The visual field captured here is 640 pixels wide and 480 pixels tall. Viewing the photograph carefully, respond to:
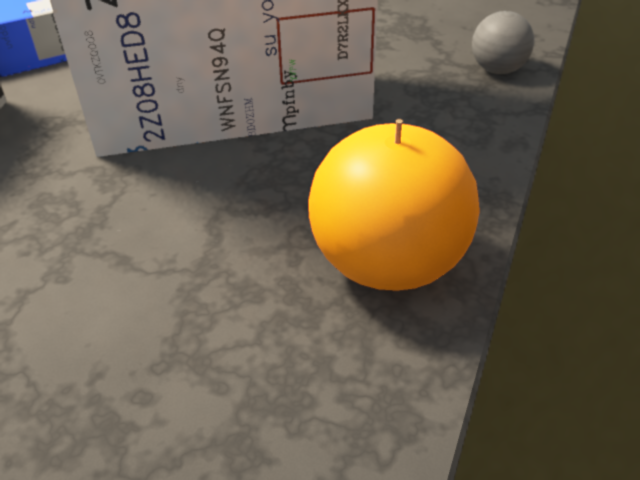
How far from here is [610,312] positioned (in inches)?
48.38

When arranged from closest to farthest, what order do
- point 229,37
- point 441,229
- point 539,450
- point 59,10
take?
point 441,229 < point 59,10 < point 229,37 < point 539,450

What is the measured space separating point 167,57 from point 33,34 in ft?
0.508

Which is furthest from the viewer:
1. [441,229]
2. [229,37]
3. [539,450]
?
[539,450]

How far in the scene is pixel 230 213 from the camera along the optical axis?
345 mm

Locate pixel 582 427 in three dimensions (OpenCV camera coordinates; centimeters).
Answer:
(41.8, 29.9, 105.4)

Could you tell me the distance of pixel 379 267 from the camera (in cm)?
26.7

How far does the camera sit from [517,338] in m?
1.188

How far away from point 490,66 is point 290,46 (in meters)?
0.145

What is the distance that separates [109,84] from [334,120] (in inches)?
5.16

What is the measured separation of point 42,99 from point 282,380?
0.278 metres

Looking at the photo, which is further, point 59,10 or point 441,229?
point 59,10

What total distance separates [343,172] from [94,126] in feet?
0.571

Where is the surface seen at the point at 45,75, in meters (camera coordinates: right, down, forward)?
(-0.190, -0.114, 0.457)

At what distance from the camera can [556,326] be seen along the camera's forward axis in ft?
3.959

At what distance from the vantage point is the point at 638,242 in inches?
53.80

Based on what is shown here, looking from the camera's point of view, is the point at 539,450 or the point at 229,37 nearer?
the point at 229,37

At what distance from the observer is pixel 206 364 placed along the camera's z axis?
274mm

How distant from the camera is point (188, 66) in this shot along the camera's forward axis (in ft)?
1.177

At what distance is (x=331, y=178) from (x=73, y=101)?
239mm

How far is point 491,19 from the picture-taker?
0.425 m

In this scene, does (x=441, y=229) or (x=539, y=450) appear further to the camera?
(x=539, y=450)

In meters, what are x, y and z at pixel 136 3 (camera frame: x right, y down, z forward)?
(-0.092, -0.118, 0.331)
